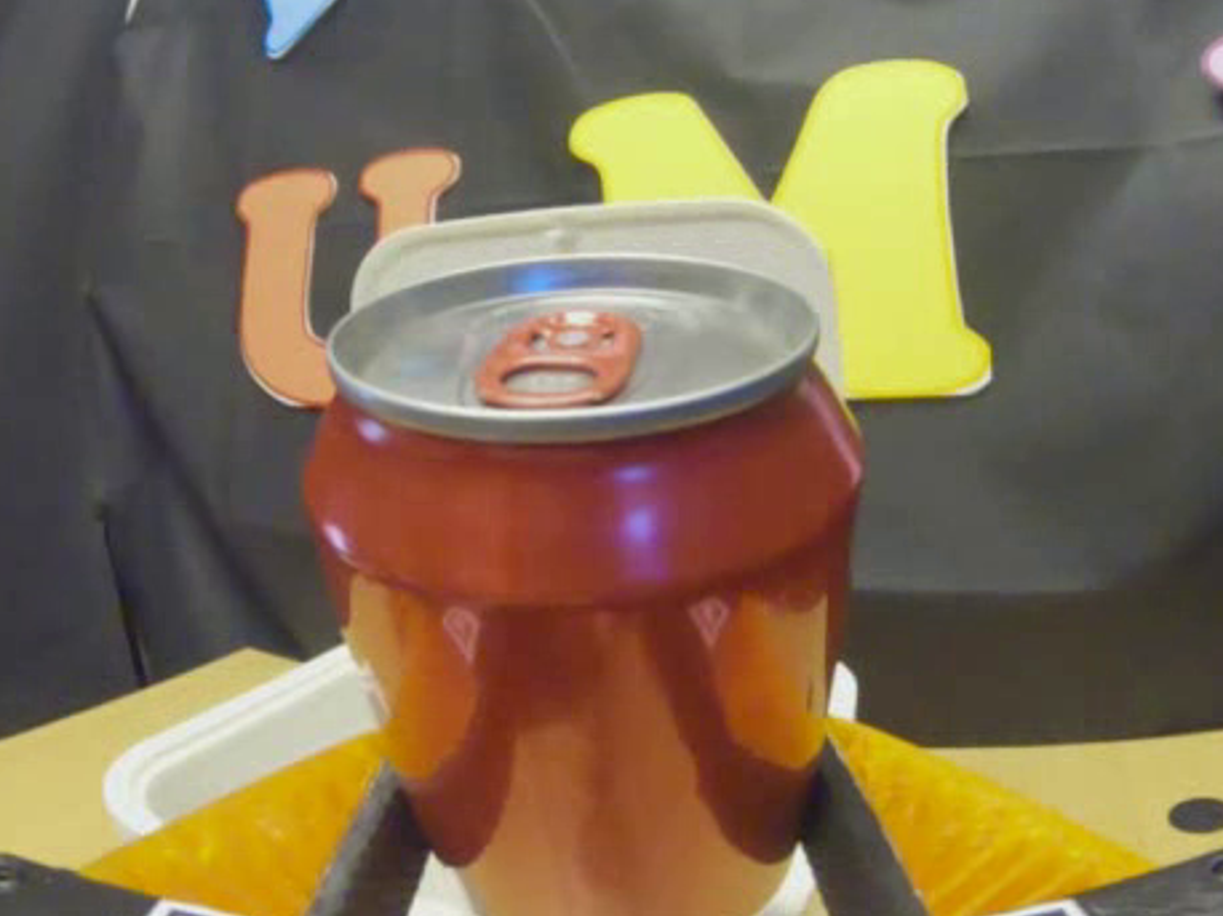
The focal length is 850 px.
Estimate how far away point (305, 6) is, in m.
0.94
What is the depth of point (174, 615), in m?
1.01
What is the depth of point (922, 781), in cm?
10.6
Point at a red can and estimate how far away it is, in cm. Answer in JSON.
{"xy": [583, 468], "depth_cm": 7.7}
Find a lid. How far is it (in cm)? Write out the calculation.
Pixel: (596, 343)
Opposite edges: (330, 364), (818, 331)
Apparent span = sqrt((818 - 330)^2 + (364 - 331)^2) = 489 px
Physical span: about 5.3 cm
Depth = focal length * physical span / apparent span = 850 * 5.3 / 489 = 9.2 cm
